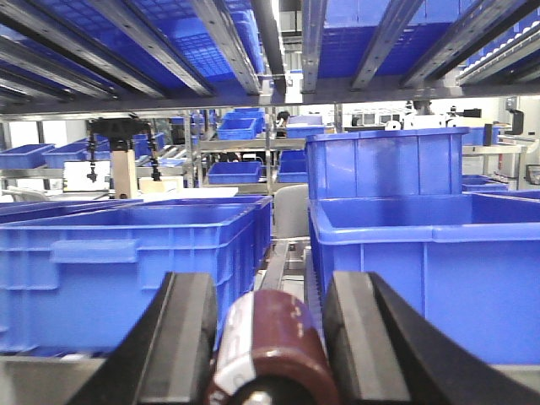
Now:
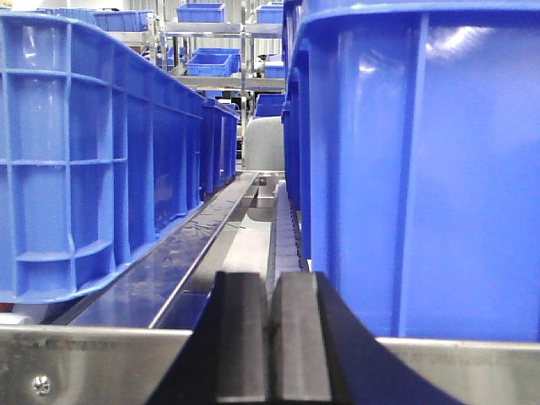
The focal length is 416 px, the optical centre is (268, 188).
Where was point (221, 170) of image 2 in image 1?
[263, 246]
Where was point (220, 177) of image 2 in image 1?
[262, 251]
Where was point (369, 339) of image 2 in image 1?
on the gripper
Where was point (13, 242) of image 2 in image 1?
hidden
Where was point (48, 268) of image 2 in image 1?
hidden
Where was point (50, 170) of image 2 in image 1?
hidden
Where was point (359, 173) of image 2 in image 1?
hidden
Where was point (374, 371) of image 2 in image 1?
on the gripper
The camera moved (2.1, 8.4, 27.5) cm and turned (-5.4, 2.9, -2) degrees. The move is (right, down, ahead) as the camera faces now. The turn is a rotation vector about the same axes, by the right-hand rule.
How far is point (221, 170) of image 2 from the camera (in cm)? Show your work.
In image 1: (263, 246)
Lens distortion: small
With the camera's turn undone = (263, 246) rotated by (5.4, -2.9, 2) degrees = (241, 206)
Shift in y = 206 - 170 = 36 px
Pixels from centre = 206 - 188 = 18 px
Depth = (focal length * move down - pixels from centre * move ahead) / shift = (416 * 8.4 - 18 * 27.5) / 36 = (3494.4 - 495) / 36 = 2999.4 / 36 = 83.3 cm
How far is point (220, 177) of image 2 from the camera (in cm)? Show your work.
In image 1: (262, 251)
Lens distortion: small
With the camera's turn undone = (262, 251) rotated by (5.4, -2.9, 2) degrees = (240, 211)
Shift in y = 211 - 177 = 34 px
Pixels from centre = 211 - 188 = 23 px
Depth = (focal length * move down - pixels from centre * move ahead) / shift = (416 * 8.4 - 23 * 27.5) / 34 = (3494.4 - 632.5) / 34 = 2861.9 / 34 = 84.2 cm
